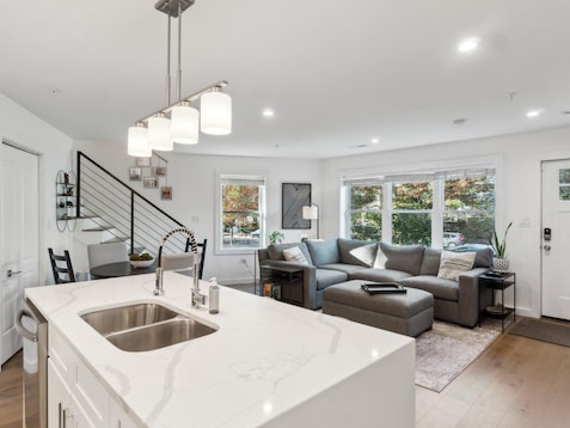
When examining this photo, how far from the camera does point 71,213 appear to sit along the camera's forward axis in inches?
197

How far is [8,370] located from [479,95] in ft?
15.7

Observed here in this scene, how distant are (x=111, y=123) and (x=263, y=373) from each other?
4089 millimetres

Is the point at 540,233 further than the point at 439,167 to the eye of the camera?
No

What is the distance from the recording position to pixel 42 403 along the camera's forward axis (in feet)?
5.87

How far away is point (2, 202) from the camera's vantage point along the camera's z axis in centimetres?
318

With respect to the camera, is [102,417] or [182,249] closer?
[102,417]

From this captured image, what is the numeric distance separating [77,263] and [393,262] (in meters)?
4.61

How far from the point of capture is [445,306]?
430 centimetres

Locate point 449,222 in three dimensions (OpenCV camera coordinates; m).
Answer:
(2.50, 0.14, 5.41)

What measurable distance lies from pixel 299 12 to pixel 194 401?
1.85 metres

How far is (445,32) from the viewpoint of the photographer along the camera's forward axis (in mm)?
2091

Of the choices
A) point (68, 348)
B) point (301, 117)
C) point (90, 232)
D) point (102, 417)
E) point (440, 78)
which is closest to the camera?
point (102, 417)

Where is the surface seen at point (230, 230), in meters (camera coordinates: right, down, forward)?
(-1.01, 0.30, 6.62)

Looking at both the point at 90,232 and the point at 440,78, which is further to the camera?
the point at 90,232

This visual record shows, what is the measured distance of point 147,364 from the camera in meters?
1.15

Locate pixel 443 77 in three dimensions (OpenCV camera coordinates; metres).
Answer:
(1.23, -1.05, 2.76)

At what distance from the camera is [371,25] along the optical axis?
2018 millimetres

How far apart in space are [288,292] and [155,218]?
2.63 meters

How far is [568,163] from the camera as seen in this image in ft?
14.2

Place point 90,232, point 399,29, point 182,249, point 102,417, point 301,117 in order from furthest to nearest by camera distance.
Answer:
point 182,249 > point 90,232 > point 301,117 > point 399,29 > point 102,417

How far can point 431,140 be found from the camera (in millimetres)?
5122

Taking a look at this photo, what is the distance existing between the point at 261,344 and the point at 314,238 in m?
5.88
